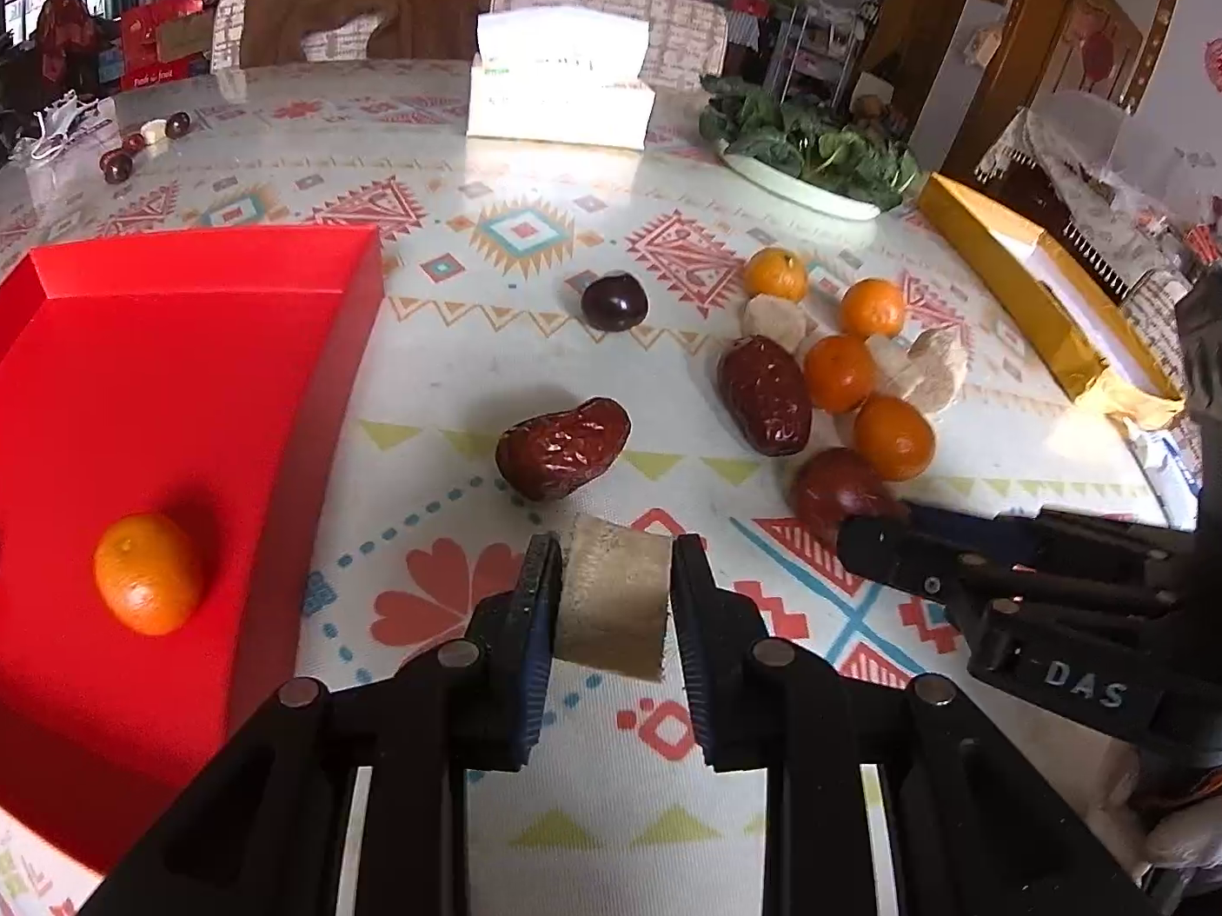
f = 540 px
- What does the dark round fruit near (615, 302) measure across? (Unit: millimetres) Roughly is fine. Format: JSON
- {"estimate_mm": 27}
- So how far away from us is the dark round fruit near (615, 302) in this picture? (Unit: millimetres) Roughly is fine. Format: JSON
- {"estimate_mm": 214}
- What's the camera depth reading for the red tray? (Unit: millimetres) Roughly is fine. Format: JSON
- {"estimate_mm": 158}
